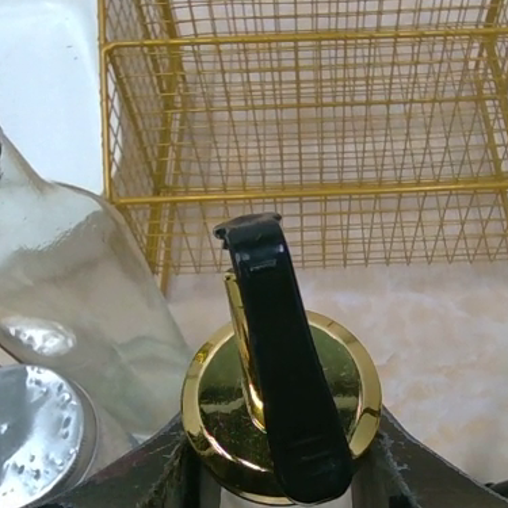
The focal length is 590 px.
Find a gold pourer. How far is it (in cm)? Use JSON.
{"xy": [233, 407], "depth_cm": 10.5}
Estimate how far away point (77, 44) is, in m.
0.528
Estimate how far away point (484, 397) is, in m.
0.372
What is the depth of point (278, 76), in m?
0.505
